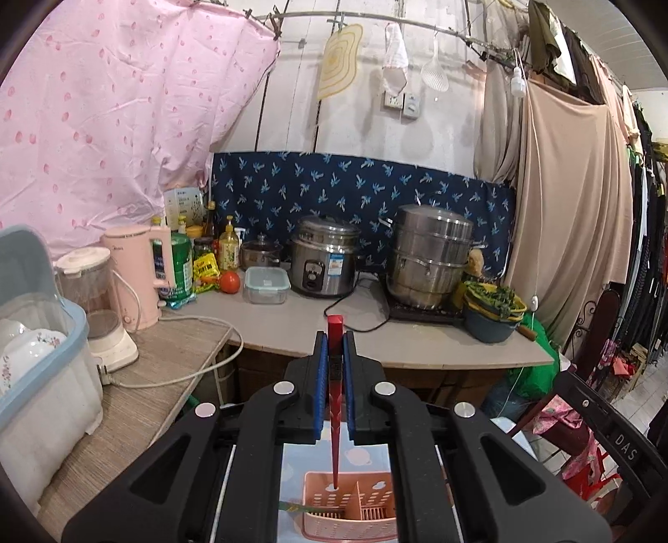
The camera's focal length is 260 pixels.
deeper of the lidded container located at x=266, y=285 and point x=234, y=162 ... point x=234, y=162
deeper of point x=166, y=323 and the tomato located at x=228, y=282 ... the tomato located at x=228, y=282
deeper of point x=335, y=379 and point x=158, y=290 ... point x=158, y=290
deeper of point x=294, y=175 and point x=391, y=360 ... point x=294, y=175
point x=551, y=274 camera distance ... 95.7 cm
distance between the tomato located at x=228, y=282 and the lidded container located at x=266, y=285 ... 14.9 cm
3D distance between point x=391, y=360 and point x=234, y=162 ... 102.6 cm
